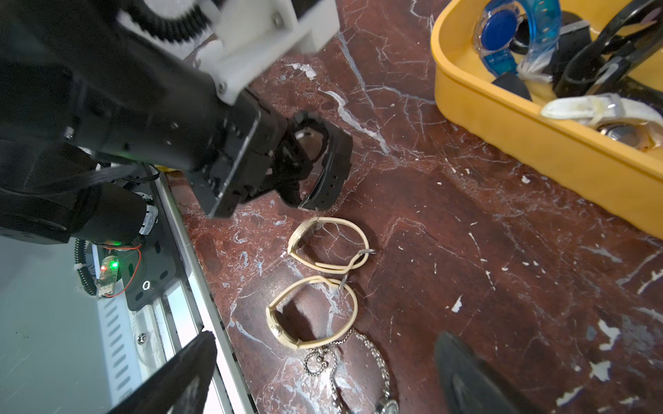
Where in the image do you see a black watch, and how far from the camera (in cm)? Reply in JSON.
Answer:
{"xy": [327, 169], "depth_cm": 18.2}

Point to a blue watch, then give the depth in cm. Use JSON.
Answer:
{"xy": [502, 31], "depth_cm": 21.7}

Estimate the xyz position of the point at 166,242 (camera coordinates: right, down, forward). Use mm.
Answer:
(-183, 37, 272)

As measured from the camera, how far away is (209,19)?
0.376 ft

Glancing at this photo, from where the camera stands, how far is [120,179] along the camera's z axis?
1.071ft

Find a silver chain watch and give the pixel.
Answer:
[385,400]

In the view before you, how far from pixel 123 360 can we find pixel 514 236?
392mm

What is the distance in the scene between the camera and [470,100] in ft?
0.59

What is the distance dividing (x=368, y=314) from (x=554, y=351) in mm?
124

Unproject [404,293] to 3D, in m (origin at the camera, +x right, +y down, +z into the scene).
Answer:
(0.067, 0.066, 0.193)

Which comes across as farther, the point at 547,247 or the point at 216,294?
the point at 216,294

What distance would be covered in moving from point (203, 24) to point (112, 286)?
0.976 ft

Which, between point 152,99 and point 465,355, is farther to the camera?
point 152,99

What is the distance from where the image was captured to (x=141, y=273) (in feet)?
0.88

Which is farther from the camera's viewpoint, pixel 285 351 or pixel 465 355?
pixel 285 351

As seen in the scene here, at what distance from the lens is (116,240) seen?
0.27 m

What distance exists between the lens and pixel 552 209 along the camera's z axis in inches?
7.18

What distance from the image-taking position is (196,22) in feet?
0.37

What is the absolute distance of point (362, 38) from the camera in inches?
11.83

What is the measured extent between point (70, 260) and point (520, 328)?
51.7 centimetres
